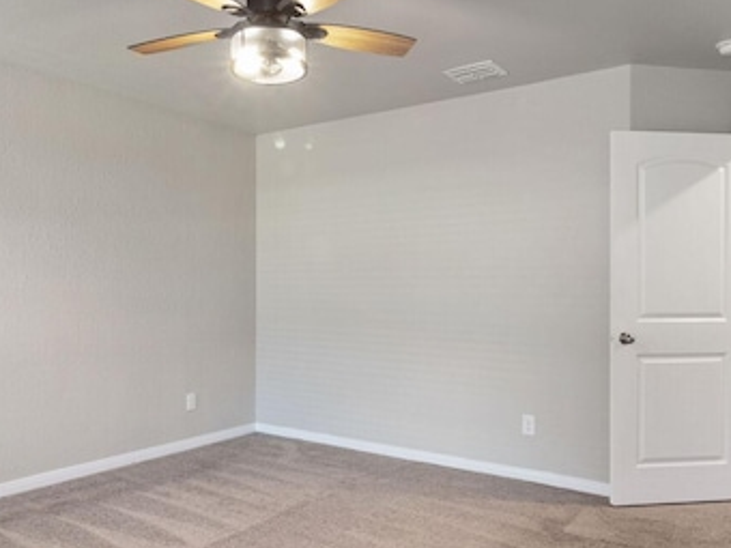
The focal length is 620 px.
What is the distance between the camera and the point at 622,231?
143 inches

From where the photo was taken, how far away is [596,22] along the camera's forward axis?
3201mm

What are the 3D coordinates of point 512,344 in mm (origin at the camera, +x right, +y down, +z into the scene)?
(958, 478, 4114)

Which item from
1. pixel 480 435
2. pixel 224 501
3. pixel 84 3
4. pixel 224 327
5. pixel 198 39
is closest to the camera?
pixel 198 39

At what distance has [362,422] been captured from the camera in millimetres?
4729

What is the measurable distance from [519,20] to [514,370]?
2094 millimetres

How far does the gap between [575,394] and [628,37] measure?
6.64 ft

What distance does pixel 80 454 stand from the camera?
3.93m

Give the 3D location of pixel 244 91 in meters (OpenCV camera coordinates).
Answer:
(-0.82, -1.20, 4.24)

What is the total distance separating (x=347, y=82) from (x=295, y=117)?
0.89m

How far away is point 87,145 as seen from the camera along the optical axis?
4.04 metres

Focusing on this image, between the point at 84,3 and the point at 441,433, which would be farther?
the point at 441,433

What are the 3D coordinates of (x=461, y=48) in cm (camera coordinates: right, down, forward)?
(51, -120, 350)

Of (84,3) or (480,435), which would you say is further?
(480,435)

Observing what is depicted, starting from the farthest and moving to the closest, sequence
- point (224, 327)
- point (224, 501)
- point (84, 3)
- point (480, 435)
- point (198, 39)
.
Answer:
point (224, 327)
point (480, 435)
point (224, 501)
point (84, 3)
point (198, 39)

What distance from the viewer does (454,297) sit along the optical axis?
4.35 meters

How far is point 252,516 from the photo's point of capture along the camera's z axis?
10.6 feet

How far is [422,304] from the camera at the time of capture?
4.49 m

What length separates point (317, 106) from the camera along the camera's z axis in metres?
4.56

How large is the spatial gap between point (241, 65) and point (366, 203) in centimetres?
255

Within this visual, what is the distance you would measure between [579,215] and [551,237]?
0.68ft

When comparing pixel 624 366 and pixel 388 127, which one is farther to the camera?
pixel 388 127

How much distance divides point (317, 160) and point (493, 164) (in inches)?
58.4
